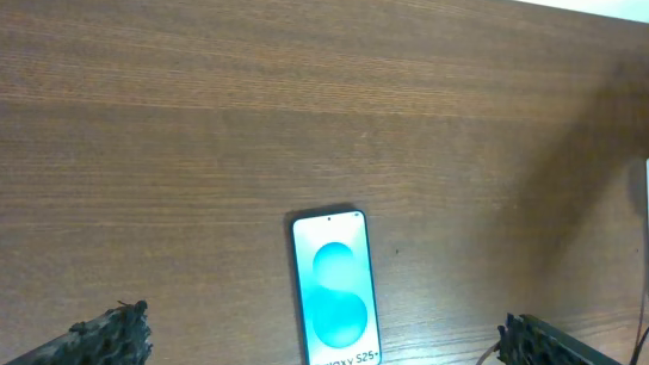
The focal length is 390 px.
[request] Please identify which of pixel (543, 350) and pixel (526, 66) is nearest the camera.
[reply] Pixel (543, 350)
[request] Please tell me whether pixel (193, 272) or pixel (462, 214) is farther from the camera.
[reply] Pixel (462, 214)
[request] Let me know the depth of pixel (422, 199). (Unit: millimetres)
[reply] 416 mm
[request] Find the depth of pixel (601, 25). (Unit: millimetres)
[reply] 520 mm
[request] Distance of pixel (141, 10) from the lens? (Unit: millimetres)
[reply] 342 mm
[request] how far apart pixel (422, 199) and pixel (526, 66)
(Unit: millimetres)
[reply] 223 mm
[request] How far would I have to move to get from pixel (141, 10) to pixel (193, 272) in a straight line? (Unit: millimetres)
[reply] 233 mm
